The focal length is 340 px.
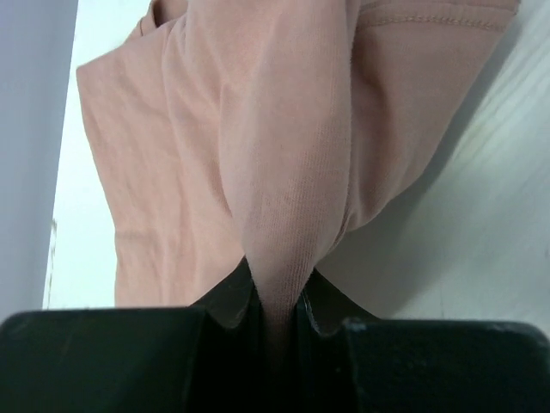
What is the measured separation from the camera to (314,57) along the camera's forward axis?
0.093 metres

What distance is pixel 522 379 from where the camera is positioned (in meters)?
0.030

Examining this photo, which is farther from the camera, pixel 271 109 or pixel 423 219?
pixel 423 219

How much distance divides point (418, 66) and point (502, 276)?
0.294 feet

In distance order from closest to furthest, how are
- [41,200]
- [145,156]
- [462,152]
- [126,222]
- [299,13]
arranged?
1. [299,13]
2. [462,152]
3. [145,156]
4. [126,222]
5. [41,200]

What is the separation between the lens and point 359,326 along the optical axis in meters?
0.033

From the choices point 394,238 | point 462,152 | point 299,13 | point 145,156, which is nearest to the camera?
point 299,13

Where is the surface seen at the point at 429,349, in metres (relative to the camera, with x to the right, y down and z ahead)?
(0.014, 0.013, 0.031)

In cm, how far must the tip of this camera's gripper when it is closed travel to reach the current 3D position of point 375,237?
4.9

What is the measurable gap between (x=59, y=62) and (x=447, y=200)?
0.355 metres

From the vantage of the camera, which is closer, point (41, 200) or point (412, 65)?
point (412, 65)

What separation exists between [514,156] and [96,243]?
0.347 metres

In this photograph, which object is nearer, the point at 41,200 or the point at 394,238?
the point at 394,238

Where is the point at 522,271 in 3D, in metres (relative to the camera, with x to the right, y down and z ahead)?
(0.094, 0.023, 0.131)

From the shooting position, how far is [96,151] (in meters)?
0.262

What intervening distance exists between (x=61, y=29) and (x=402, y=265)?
0.349 m

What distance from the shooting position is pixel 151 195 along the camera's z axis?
231 millimetres

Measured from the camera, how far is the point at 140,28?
225 mm

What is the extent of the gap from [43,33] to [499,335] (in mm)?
387

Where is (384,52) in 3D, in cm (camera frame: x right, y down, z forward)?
(3.3, -5.2, 10.9)

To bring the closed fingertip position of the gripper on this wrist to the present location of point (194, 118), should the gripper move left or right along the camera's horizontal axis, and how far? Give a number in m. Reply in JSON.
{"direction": "left", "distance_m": 0.044}

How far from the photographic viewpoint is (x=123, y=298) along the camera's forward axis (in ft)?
0.929

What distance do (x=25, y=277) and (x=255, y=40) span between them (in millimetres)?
465

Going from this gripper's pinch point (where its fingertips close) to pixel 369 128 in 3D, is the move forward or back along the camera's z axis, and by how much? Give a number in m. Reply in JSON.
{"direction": "back", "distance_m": 0.036}

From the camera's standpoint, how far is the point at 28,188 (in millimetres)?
364

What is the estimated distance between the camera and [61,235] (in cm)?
38.2

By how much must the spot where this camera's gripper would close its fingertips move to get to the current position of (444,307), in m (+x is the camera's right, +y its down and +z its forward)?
(0.074, 0.025, 0.000)
